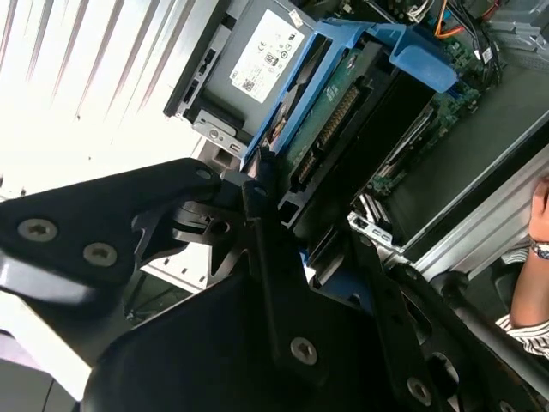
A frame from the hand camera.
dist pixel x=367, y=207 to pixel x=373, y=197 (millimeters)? My estimate is 65 millimeters.
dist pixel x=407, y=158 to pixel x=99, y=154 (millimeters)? My estimate is 501 millimeters.
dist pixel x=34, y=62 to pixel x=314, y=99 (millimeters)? My estimate is 527 millimeters.
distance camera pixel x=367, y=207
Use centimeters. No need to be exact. Around 51 centimeters.
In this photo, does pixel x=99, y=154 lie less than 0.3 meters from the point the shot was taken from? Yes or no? No.
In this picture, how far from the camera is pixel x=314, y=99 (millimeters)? Pixel x=314, y=99 sits about 149 millimeters away.
